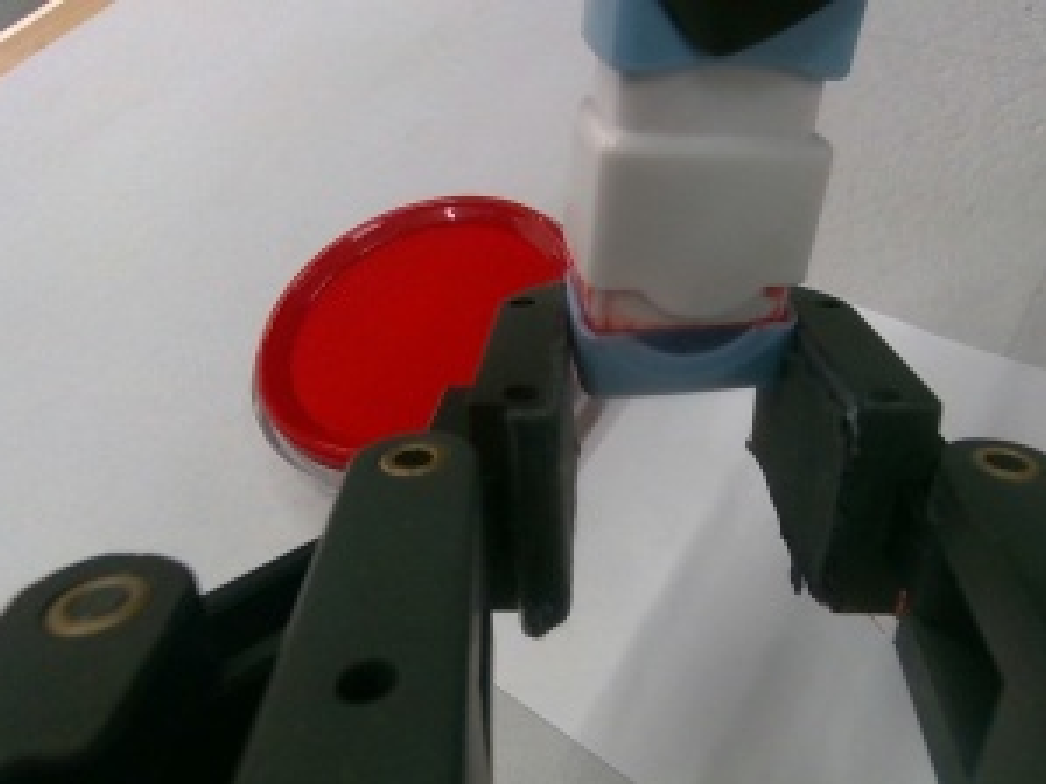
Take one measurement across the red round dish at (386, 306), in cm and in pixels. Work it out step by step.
Actual span ≈ 7.5 cm
Edges: (276, 437), (508, 204)
Span in the image = √((508 - 276)² + (437 - 204)²) = 329 px
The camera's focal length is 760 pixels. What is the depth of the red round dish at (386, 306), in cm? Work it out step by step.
Depth = focal length · actual span / span in the image = 760 · 7.5 / 329 = 17.3 cm
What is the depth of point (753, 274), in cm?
8.6
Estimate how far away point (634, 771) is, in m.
0.122
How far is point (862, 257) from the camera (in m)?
0.172
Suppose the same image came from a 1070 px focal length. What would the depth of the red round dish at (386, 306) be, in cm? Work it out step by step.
Depth = focal length · actual span / span in the image = 1070 · 7.5 / 329 = 24.4 cm
